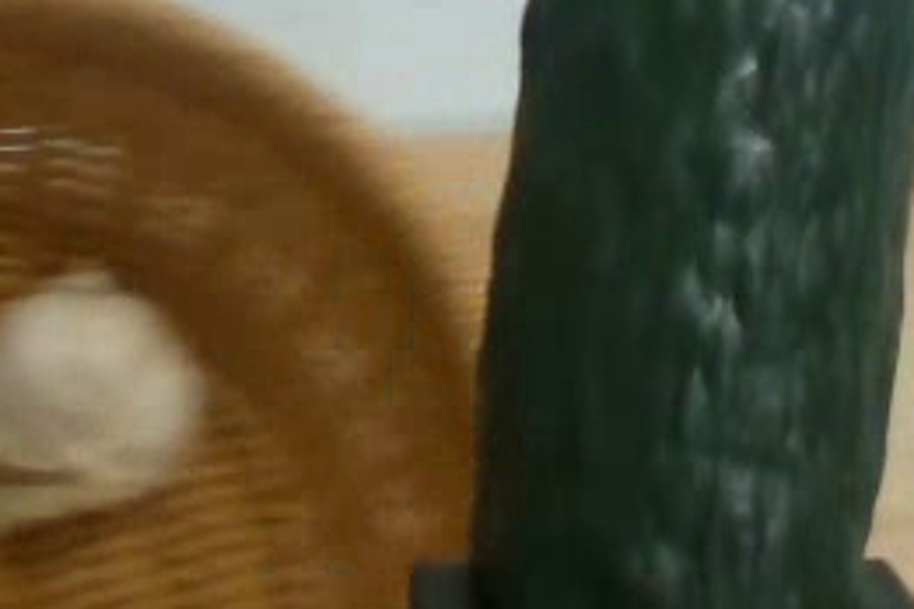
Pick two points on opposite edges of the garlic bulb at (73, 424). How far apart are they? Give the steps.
Real span ≈ 4.7 cm
Edges: (38, 289), (96, 509)
Span in the image = √((96 - 38)² + (509 - 289)²) = 228 px
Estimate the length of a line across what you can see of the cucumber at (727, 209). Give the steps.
Real span ≈ 3.0 cm
Edges: (508, 183), (905, 231)
Span in the image = √((905 - 508)² + (231 - 183)²) = 400 px
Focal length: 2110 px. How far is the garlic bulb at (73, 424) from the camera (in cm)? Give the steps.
Depth = focal length · real span / span in the image = 2110 · 4.7 / 228 = 43.5 cm
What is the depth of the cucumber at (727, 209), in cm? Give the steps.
Depth = focal length · real span / span in the image = 2110 · 3.0 / 400 = 15.8 cm
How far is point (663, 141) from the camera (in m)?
0.15
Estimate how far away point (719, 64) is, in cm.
15.2
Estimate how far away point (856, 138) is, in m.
0.15
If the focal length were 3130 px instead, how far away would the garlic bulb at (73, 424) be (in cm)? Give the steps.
Depth = focal length · real span / span in the image = 3130 · 4.7 / 228 = 64.5 cm
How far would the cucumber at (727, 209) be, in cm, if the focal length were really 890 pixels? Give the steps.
Depth = focal length · real span / span in the image = 890 · 3.0 / 400 = 6.7 cm
